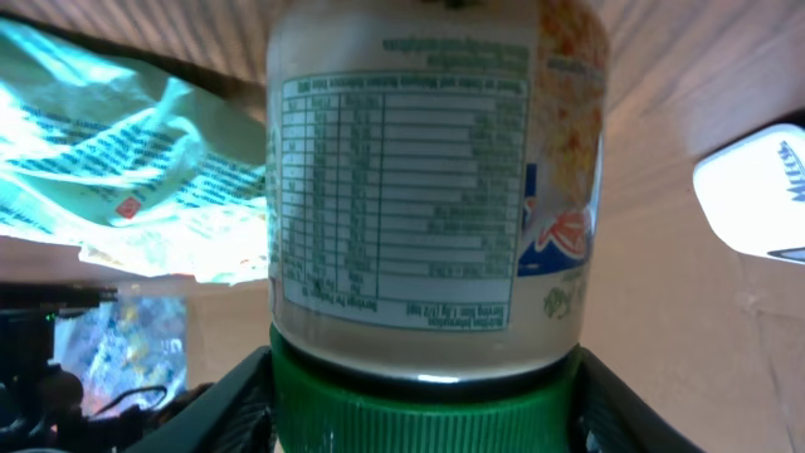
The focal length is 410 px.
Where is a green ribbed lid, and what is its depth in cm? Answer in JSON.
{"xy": [333, 419], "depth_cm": 7.2}
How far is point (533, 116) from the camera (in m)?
0.065
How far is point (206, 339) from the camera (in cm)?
105.9
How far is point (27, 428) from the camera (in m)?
0.430
